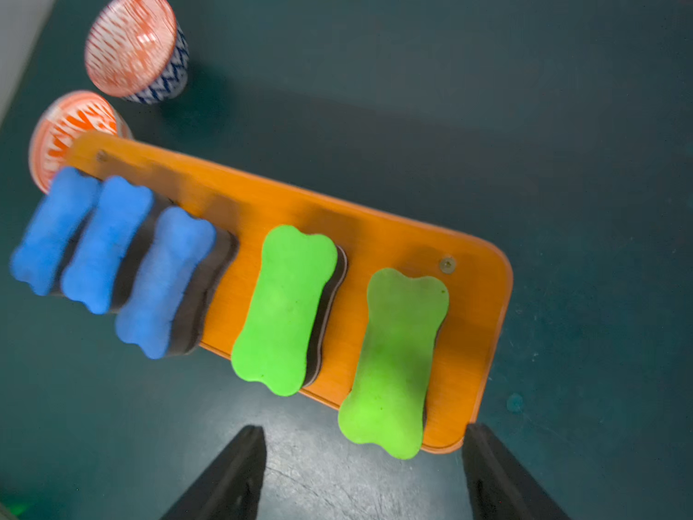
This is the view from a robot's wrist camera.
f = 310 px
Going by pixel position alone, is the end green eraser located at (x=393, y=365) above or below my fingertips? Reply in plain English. In the image, the end green eraser located at (x=393, y=365) is above the fingertips.
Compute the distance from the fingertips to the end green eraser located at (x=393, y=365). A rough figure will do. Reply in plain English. Looks like 4 cm.
